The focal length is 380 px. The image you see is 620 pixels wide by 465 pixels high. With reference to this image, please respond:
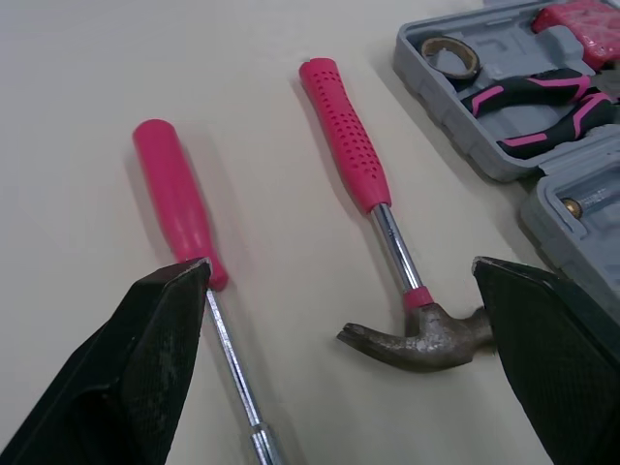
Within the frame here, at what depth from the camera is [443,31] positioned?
9.79 inches

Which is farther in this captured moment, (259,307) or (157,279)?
(259,307)

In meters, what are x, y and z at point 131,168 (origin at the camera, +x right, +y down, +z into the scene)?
(-0.086, -0.031, 0.181)

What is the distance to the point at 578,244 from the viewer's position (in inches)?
6.89

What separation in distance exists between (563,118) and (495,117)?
1.65 inches

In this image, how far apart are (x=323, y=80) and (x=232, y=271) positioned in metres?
0.119

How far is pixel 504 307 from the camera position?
8.7cm

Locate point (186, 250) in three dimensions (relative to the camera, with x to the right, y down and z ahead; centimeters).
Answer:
(-5.0, 0.7, 15.3)

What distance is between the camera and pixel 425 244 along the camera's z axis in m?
0.189

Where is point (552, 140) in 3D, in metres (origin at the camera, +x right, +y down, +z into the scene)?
(0.135, -0.052, 0.211)

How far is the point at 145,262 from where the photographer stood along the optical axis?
0.161 metres

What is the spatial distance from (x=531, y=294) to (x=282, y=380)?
10.4cm

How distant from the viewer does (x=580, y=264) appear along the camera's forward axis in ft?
0.573

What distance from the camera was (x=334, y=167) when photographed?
0.201 meters

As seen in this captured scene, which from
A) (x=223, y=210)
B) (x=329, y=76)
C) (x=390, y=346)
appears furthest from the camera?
(x=329, y=76)

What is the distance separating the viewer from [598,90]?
0.241m

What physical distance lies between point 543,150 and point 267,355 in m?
0.183

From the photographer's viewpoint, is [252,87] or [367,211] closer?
[367,211]

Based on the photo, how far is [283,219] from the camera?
0.600ft

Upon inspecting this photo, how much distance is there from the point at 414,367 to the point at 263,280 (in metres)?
0.072

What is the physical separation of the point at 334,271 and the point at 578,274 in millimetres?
115

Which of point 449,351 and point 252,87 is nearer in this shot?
point 449,351

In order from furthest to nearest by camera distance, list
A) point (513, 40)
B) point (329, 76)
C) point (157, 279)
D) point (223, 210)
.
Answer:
1. point (513, 40)
2. point (329, 76)
3. point (223, 210)
4. point (157, 279)
